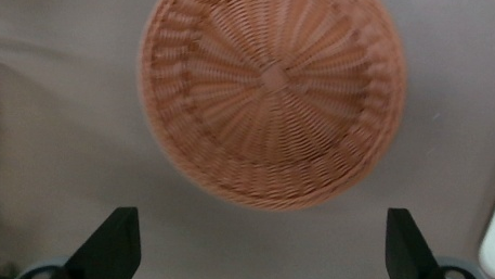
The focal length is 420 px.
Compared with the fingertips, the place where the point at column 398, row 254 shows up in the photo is lower.
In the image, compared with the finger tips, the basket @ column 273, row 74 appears higher.
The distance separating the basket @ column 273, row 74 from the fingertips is 13.2 in.
